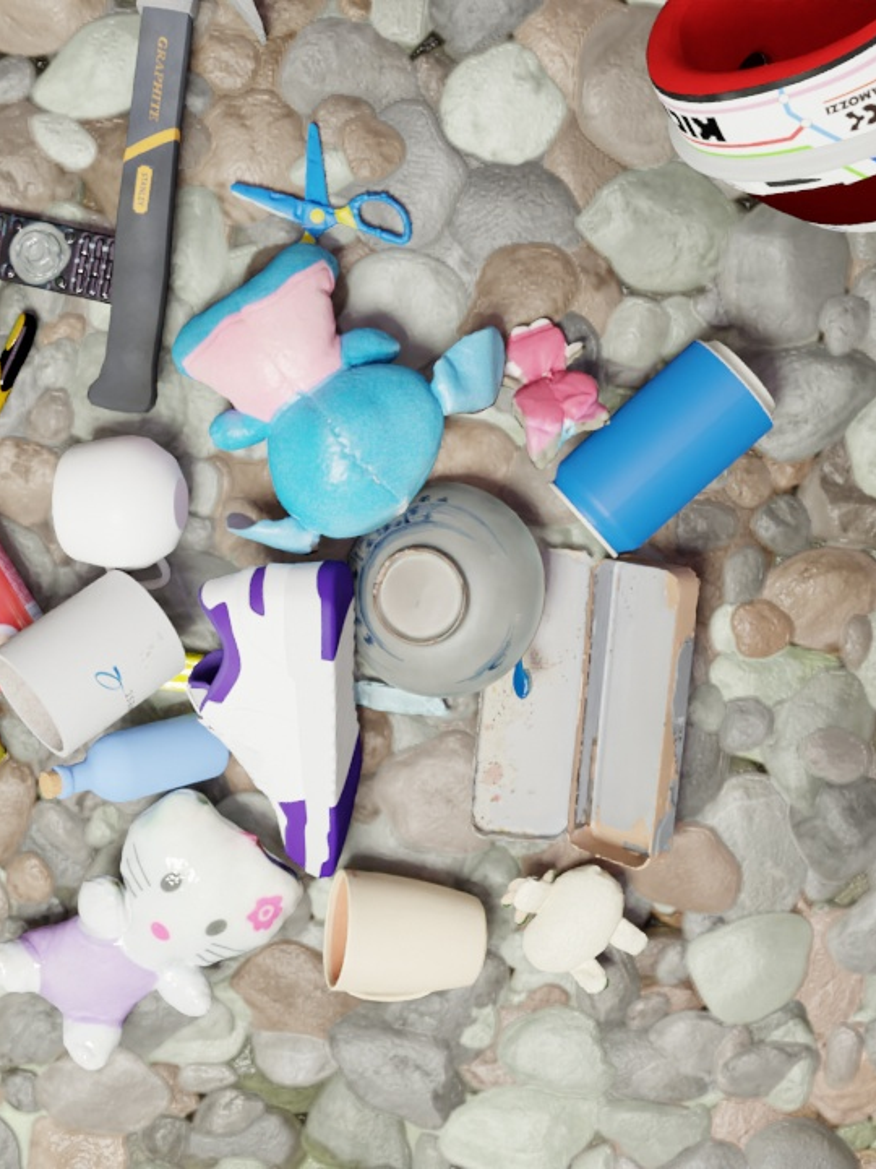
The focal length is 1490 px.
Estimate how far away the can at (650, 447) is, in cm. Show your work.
Opposite edges: (580, 522), (749, 367)
True size: about 15.4 cm
Size in the image = sqrt((749 - 580)^2 + (522 - 367)^2) = 229 px
Distance = focal length * true size / size in the image = 1490 * 15.4 / 229 = 100.2 cm
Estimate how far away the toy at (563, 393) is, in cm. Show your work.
Opposite edges: (510, 330), (555, 451)
True size: about 8.7 cm
Size in the image = sqrt((555 - 510)^2 + (451 - 330)^2) = 129 px
Distance = focal length * true size / size in the image = 1490 * 8.7 / 129 = 100.5 cm
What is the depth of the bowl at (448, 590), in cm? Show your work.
Opposite edges: (448, 481), (448, 699)
True size: about 14.7 cm
Size in the image = 699 - 481 = 218 px
Distance = focal length * true size / size in the image = 1490 * 14.7 / 218 = 100.5 cm
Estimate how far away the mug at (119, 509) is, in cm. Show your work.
Opposite edges: (121, 435), (122, 571)
True size: about 9.2 cm
Size in the image = sqrt((122 - 121)^2 + (571 - 435)^2) = 136 px
Distance = focal length * true size / size in the image = 1490 * 9.2 / 136 = 100.8 cm
